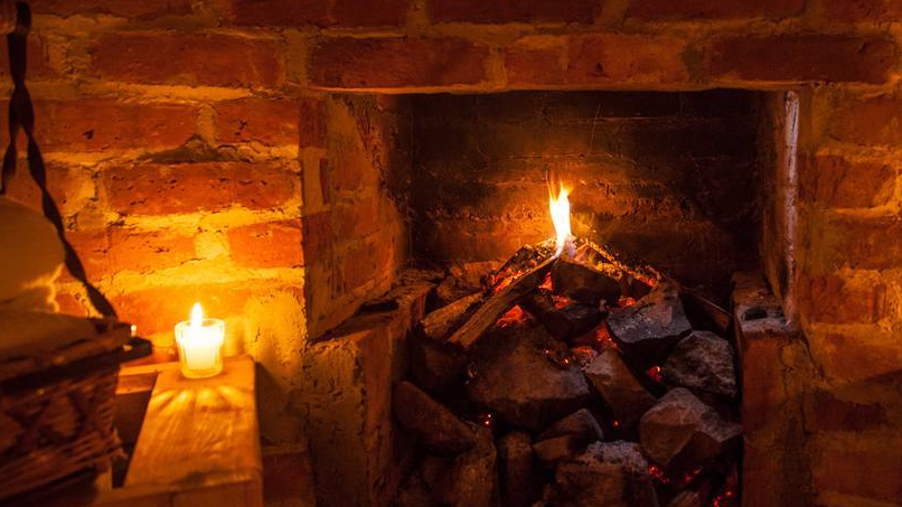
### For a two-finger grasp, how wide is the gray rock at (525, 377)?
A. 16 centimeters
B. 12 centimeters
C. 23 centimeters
B

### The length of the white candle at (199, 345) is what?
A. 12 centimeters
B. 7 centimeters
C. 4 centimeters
B

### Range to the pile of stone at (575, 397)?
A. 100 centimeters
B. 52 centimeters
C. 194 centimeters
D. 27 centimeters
A

